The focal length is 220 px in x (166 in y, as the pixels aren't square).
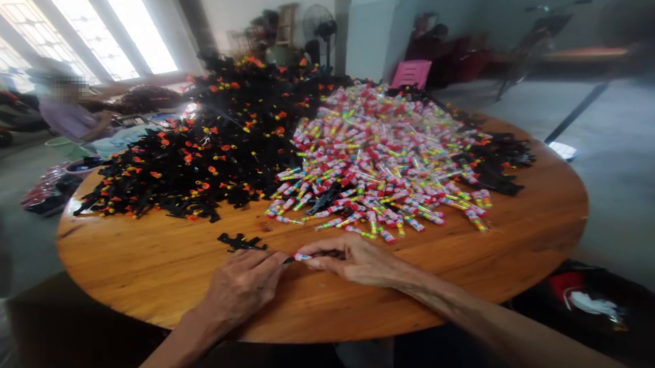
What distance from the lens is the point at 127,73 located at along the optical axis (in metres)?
5.303

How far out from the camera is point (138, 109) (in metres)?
2.119

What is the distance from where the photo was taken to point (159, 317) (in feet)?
0.764

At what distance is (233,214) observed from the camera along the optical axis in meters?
0.410

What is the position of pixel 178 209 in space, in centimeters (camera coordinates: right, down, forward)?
(-31.2, 7.2, 41.0)

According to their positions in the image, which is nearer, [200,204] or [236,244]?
[236,244]

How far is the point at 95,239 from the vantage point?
35.4 centimetres

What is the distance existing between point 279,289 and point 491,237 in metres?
0.341

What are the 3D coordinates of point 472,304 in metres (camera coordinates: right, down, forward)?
(0.140, 0.157, 0.210)

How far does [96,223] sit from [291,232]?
43.3cm

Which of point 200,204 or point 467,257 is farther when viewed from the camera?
point 200,204

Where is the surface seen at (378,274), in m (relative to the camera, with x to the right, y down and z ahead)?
(0.054, 0.131, 0.227)

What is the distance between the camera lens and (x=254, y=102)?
463 mm

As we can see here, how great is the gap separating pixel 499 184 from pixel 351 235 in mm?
373

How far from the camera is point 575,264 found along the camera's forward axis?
0.824m

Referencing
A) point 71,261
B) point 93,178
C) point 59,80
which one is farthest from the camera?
point 59,80

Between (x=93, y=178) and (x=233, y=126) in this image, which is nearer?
(x=233, y=126)

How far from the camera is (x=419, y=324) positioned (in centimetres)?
23.8

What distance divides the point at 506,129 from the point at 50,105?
242.0cm

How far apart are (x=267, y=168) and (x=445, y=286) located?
0.381 m

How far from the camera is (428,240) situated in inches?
13.82

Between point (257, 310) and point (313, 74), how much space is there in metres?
0.664

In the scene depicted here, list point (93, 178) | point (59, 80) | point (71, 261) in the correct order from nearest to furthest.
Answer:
point (71, 261) < point (93, 178) < point (59, 80)
